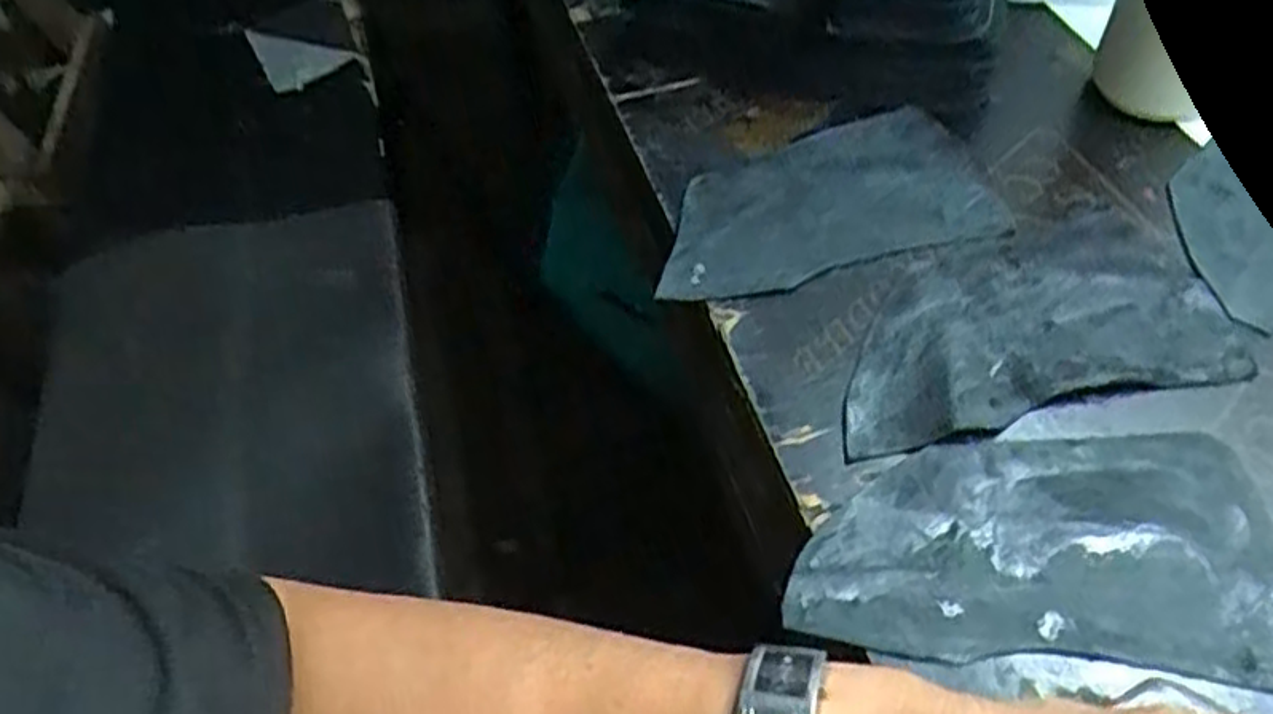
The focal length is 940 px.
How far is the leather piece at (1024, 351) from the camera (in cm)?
39.6
